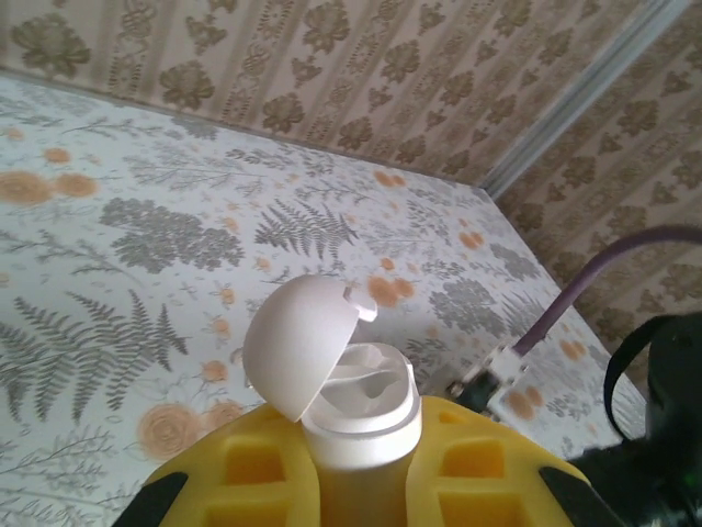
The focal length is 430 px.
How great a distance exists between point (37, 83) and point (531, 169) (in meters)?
0.888

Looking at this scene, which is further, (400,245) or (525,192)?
(525,192)

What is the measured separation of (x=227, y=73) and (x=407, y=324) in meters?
0.395

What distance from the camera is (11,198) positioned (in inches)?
13.42

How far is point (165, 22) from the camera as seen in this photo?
47.8 cm

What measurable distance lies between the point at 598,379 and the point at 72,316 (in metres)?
0.715

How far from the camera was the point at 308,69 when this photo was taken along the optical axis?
59.6 cm

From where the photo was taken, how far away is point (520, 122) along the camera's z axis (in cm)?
88.7

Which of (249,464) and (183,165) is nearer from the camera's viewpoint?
(249,464)

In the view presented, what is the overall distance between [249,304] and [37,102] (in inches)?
11.59

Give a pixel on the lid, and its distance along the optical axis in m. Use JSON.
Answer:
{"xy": [298, 343], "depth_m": 0.069}

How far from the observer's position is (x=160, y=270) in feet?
1.220

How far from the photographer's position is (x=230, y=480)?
6.9 centimetres

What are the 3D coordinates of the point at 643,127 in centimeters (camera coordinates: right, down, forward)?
(53.7, -25.3, 78.6)

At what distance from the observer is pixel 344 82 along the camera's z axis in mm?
637

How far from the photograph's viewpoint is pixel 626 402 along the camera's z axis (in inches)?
26.58

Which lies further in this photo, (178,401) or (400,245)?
(400,245)

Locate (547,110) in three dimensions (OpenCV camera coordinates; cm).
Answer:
(40.5, -32.2, 88.9)

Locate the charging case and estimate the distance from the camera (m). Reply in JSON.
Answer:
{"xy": [362, 387], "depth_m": 0.076}
